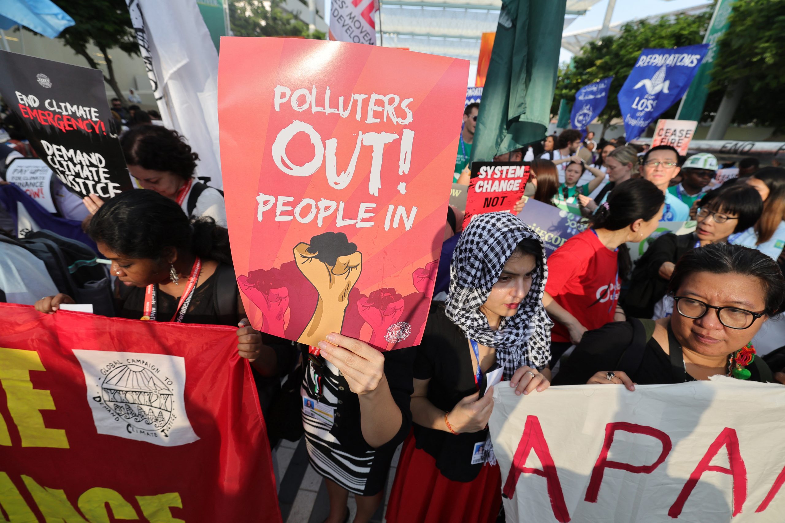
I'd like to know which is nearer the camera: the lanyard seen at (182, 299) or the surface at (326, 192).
surface at (326, 192)
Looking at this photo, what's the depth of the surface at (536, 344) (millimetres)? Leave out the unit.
1055
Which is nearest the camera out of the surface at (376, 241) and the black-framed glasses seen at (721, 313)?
surface at (376, 241)
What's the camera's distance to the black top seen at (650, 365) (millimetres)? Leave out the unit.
972
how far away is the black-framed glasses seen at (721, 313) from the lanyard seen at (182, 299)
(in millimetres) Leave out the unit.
1179
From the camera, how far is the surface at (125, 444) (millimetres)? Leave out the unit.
1044
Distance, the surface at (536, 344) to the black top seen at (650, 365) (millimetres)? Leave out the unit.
239
